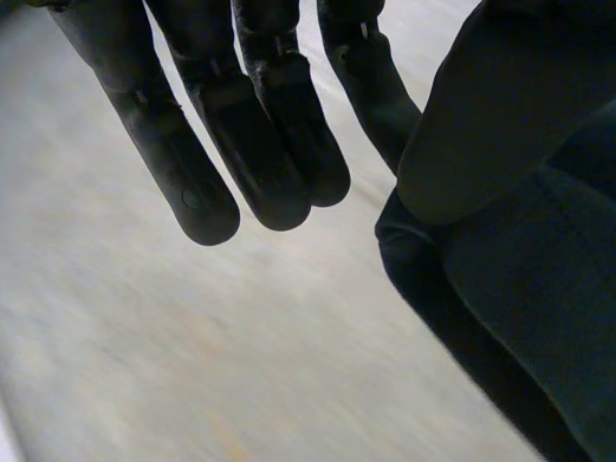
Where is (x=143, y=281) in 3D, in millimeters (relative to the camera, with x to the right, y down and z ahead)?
(-240, 74, 690)

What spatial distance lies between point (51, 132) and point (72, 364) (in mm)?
492

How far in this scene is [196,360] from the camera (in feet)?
1.992

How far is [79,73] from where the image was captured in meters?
0.994

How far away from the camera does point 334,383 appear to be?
54.4 centimetres

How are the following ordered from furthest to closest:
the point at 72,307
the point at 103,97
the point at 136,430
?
the point at 103,97 > the point at 72,307 > the point at 136,430

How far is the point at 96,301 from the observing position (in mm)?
697

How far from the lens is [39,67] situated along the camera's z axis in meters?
1.050

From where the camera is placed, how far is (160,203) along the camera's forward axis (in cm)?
75.3

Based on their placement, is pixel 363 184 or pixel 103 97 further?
pixel 103 97

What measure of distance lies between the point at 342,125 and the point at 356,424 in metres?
0.439

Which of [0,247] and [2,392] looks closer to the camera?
[2,392]

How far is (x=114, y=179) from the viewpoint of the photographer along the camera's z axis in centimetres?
81.1

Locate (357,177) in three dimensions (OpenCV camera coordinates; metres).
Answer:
(0.072, -0.077, 0.672)

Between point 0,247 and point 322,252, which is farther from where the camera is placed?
point 0,247

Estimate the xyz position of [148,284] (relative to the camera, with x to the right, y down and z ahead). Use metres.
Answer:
(-0.231, 0.077, 0.686)

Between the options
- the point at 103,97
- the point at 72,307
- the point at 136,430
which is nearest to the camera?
the point at 136,430

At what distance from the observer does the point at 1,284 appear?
2.521 ft

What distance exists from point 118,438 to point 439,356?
408 mm

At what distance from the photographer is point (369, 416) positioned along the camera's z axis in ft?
1.689

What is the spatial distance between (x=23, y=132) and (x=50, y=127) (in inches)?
2.54

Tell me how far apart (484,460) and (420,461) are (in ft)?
0.212

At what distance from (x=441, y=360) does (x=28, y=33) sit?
1200 mm
